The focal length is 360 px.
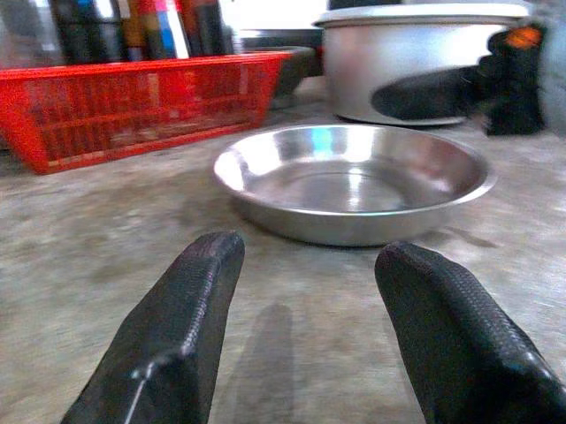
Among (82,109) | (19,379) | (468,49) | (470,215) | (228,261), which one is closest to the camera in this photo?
(228,261)

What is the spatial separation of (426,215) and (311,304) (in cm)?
6.9

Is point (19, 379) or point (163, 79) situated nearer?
point (19, 379)

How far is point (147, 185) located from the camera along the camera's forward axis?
0.929ft

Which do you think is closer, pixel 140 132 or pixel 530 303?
pixel 530 303

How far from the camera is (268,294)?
0.530ft

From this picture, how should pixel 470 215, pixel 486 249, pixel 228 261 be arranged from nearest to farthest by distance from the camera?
pixel 228 261 < pixel 486 249 < pixel 470 215

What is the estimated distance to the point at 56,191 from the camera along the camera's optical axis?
0.911ft

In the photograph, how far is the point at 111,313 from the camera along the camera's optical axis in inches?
5.99

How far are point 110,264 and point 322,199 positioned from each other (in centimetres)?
13.7

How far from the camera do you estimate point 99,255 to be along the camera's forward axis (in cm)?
19.4

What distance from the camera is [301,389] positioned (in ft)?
0.385

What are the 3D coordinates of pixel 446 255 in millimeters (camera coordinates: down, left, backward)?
(22, -84, -185)

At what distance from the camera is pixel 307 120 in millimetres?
480

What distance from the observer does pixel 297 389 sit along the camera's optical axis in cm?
11.8

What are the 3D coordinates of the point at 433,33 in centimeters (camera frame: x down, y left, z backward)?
(-18.3, -15.3, -36.0)

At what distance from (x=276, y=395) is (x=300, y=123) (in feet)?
1.286

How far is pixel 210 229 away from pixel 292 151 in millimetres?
110

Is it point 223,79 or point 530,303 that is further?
point 223,79

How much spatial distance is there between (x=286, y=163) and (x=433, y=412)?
234 mm

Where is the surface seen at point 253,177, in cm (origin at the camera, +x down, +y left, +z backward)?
(-2.6, 2.2, -26.7)

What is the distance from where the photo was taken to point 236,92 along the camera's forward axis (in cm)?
40.4

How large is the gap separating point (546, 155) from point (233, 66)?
12.65 inches
